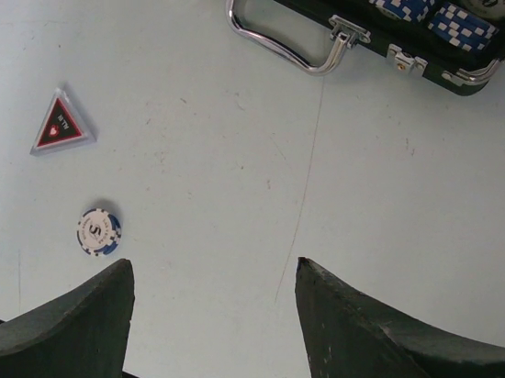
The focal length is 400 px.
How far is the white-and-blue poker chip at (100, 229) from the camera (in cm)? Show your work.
True span ≈ 4.2 cm
Edges: (82, 248), (114, 216)
Span in pixels = √((114 − 82)² + (248 − 216)²) = 45 px
Depth = focal length × true span / span in pixels = 400 × 4.2 / 45 = 37.3 cm
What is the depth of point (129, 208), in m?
0.357
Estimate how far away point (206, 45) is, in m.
0.351
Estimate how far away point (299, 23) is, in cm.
32.5
